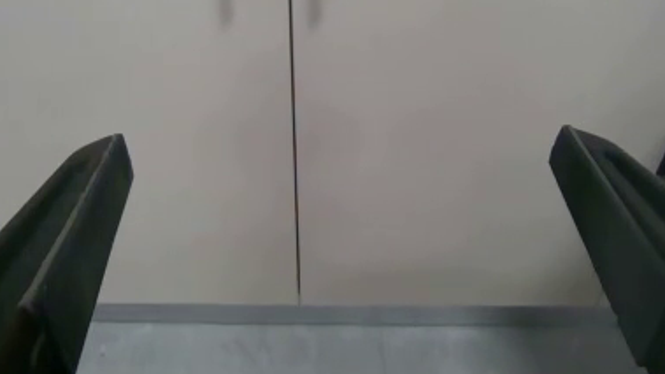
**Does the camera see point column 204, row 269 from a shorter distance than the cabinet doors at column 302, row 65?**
no

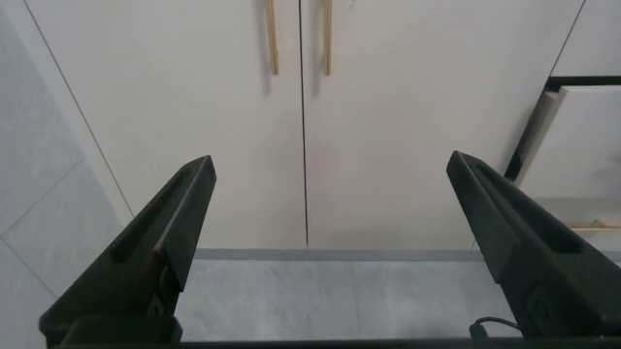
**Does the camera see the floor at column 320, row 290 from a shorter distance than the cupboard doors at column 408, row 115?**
no

